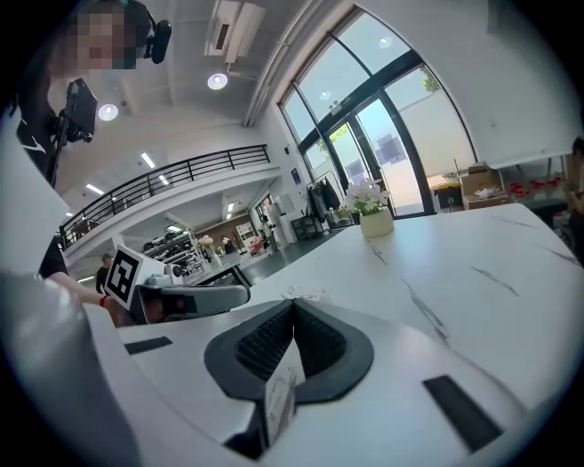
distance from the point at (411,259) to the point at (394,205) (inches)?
111.5in
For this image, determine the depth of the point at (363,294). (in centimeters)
21.5cm
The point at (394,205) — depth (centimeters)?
237.2cm
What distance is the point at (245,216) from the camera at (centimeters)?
601.7cm
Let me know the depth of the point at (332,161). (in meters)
3.037m
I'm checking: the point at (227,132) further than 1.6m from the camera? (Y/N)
Y
